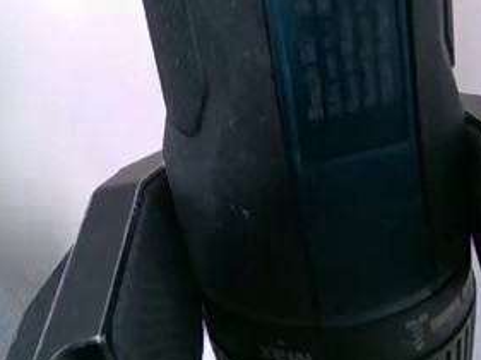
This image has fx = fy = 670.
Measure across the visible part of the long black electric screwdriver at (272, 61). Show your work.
Physical span ≈ 3.2 cm
Endpoints: (159, 70), (452, 48)
Apparent span = √((452 − 159)² + (70 − 48)²) = 294 px
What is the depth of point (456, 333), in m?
0.08
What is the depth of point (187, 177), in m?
0.07
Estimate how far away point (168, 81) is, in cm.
7.3
